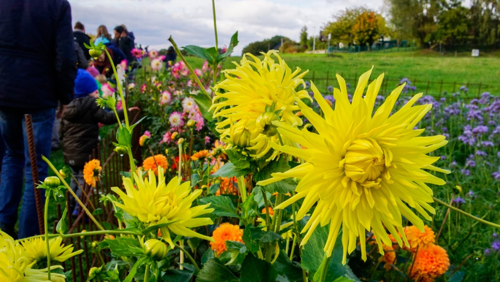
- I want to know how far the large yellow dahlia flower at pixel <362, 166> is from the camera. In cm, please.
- I'd estimate 46.8 cm.
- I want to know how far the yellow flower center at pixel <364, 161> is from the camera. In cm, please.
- I'd estimate 46.4 cm.
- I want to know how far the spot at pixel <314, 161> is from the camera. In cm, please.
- I'd estimate 46.2 cm.
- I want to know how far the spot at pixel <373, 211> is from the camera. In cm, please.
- I'd estimate 49.1 cm.
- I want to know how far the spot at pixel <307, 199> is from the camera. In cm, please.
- I'd estimate 46.7 cm.
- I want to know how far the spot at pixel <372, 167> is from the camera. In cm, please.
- I'd estimate 47.1 cm.
